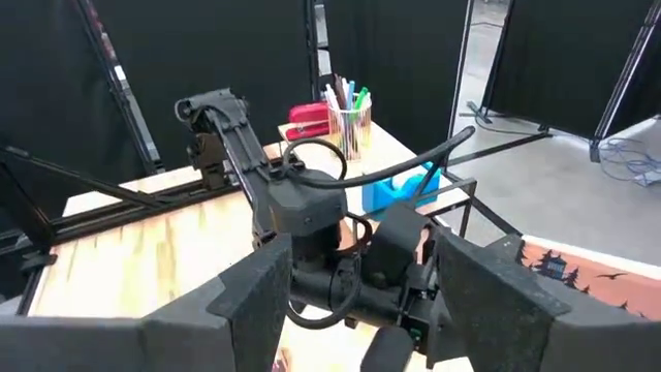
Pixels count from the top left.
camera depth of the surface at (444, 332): 0.8 feet.
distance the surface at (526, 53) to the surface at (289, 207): 9.4 feet.
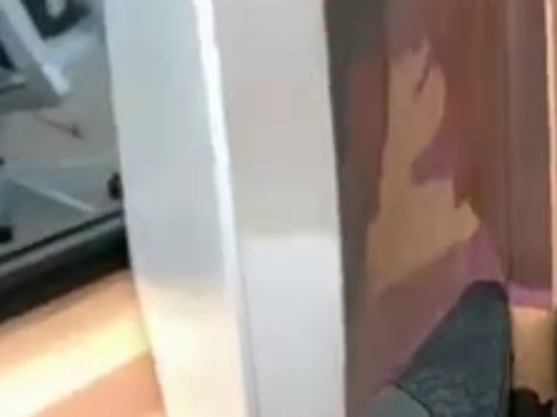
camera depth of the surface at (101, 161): 7.7 feet.
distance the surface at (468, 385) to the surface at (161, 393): 0.8 feet.
